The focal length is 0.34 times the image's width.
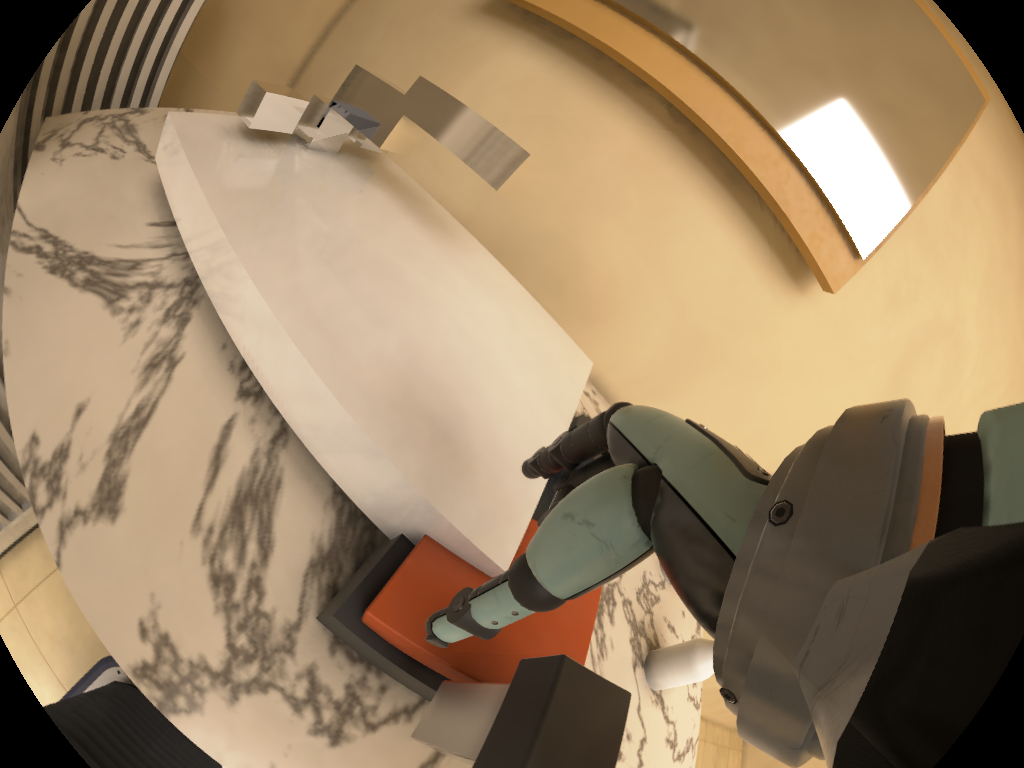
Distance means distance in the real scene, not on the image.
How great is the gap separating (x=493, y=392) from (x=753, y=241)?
2.174ft

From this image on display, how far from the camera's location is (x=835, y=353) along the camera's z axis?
0.558 metres

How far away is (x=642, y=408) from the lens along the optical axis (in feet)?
0.338

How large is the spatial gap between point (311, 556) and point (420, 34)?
116.5 cm

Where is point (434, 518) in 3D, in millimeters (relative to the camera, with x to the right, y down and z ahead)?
(-48, 83, 197)

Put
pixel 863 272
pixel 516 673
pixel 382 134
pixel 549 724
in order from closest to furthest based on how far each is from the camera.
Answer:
pixel 549 724 → pixel 516 673 → pixel 382 134 → pixel 863 272

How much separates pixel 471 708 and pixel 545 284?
75.7cm

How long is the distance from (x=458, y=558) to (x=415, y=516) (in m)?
0.040

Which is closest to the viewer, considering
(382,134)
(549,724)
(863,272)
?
(549,724)

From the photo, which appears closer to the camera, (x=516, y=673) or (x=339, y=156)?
(x=516, y=673)

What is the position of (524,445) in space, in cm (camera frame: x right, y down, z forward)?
(1.1, 5.3, 29.4)

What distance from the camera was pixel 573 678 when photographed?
91 millimetres

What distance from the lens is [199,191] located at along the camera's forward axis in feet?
0.589

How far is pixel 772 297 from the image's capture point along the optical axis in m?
0.585

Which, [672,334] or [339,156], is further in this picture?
[672,334]

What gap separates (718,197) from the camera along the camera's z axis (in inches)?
21.83

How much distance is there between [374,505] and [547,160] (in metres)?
0.741

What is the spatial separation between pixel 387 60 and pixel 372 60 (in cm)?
6.6

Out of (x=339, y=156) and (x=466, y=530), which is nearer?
(x=466, y=530)

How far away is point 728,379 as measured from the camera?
0.685 m

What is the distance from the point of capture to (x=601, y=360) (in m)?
0.777

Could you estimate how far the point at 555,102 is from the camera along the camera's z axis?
0.583 meters

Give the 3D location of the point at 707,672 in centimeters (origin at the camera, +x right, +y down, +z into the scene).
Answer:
(24.8, 36.6, 27.5)
